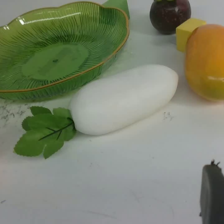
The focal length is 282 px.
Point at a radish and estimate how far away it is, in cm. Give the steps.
Position in the image: (124, 97)
Edge pixels: (72, 117), (178, 78)
Span in pixels = √((178 − 72)² + (117 − 78)²) = 113 px
Real span ≈ 12.0 cm
Depth = focal length × real span / span in pixels = 282 × 12.0 / 113 = 29.9 cm
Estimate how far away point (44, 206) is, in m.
0.26
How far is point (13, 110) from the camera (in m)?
0.37
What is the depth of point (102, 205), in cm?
24.8
